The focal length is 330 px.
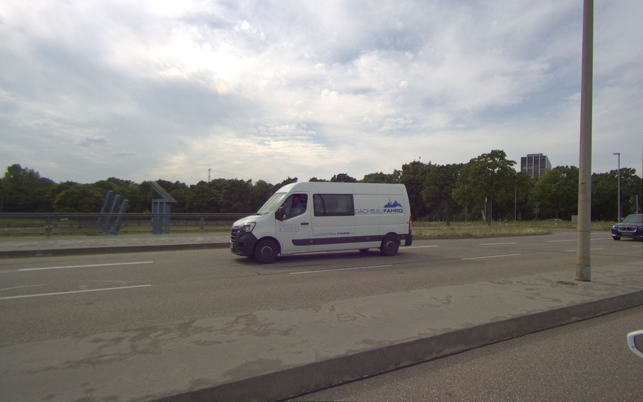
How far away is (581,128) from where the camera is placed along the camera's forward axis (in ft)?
19.7

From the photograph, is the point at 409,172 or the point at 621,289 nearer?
the point at 621,289

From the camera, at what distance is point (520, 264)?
28.9 ft

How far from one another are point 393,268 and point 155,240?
1022cm

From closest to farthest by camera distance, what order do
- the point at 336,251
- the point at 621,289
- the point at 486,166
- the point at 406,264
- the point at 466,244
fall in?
the point at 621,289
the point at 406,264
the point at 336,251
the point at 466,244
the point at 486,166

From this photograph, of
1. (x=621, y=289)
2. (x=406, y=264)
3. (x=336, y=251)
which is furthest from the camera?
(x=336, y=251)

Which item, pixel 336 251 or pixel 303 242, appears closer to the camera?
pixel 303 242

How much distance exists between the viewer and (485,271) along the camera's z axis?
7907 millimetres

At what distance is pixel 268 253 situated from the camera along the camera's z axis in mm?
11526

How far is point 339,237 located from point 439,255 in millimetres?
3429

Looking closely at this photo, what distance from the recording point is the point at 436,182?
5890 cm

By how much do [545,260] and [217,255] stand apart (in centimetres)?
1003

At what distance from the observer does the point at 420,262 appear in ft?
30.1

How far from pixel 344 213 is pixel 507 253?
19.3 ft

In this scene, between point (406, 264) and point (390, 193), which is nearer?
point (406, 264)

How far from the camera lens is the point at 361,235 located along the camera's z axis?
10.7m

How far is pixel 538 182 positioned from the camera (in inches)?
2912

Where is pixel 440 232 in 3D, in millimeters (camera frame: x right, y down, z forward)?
(7298, 1727, 20570)

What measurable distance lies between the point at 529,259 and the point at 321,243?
624 centimetres

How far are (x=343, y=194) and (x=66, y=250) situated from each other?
989cm

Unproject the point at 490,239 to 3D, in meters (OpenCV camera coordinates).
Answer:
(9.30, 1.91, 18.46)

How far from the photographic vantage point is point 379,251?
39.2ft

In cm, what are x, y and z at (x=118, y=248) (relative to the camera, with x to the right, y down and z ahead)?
(-766, 162, 1231)
